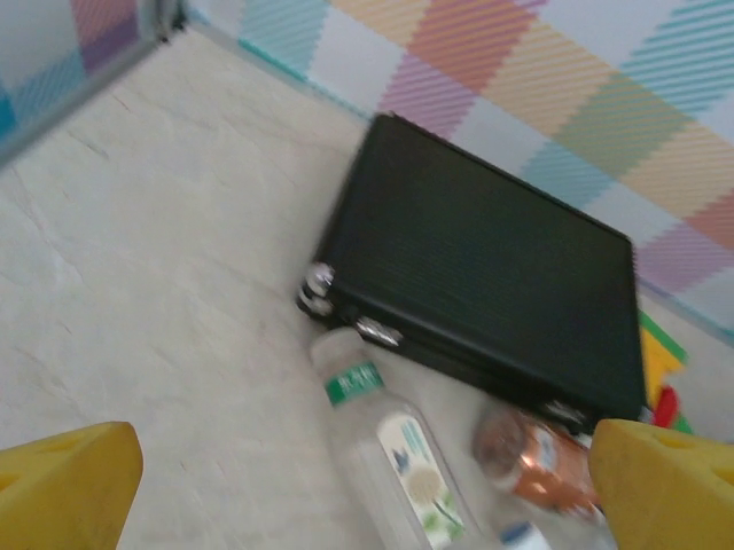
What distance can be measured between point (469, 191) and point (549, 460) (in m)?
0.225

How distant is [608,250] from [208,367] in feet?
1.245

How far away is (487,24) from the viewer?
16.03 inches

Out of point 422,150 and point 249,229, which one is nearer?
point 249,229

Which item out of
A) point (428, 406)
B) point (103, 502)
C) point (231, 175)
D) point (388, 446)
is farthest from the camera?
point (231, 175)

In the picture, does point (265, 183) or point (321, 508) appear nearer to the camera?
point (321, 508)

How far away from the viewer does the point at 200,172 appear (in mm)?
389

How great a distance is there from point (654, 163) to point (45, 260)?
543mm

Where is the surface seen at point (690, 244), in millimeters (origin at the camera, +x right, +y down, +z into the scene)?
(373, -36, 503)

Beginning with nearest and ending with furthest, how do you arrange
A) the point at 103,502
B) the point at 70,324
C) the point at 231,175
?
1. the point at 103,502
2. the point at 70,324
3. the point at 231,175

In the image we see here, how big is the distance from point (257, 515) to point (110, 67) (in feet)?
1.460

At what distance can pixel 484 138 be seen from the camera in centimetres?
49.2

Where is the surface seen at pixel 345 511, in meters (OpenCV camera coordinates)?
(-0.010, 0.161, 0.305)

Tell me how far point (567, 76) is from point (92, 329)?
1.477 feet

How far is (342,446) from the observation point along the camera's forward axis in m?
0.292

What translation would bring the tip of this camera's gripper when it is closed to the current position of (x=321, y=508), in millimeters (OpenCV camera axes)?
(-27, 121, 208)

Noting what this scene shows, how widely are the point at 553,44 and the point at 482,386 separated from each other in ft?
1.017

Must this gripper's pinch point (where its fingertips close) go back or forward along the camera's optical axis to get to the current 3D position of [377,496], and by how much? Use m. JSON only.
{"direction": "forward", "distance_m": 0.178}

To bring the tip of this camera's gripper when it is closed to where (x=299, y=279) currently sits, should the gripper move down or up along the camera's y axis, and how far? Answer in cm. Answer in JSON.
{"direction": "up", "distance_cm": 3.3}

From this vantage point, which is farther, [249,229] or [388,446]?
[249,229]

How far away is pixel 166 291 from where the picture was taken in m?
0.331

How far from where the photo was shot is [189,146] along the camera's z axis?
0.398 metres

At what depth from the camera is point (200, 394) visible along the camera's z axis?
30.7 cm

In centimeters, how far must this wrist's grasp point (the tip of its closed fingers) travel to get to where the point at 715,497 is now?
5.8

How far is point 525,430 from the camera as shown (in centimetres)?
31.5

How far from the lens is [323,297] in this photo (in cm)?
31.9

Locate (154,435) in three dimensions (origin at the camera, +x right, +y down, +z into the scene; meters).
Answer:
(-0.132, 0.102, 0.286)
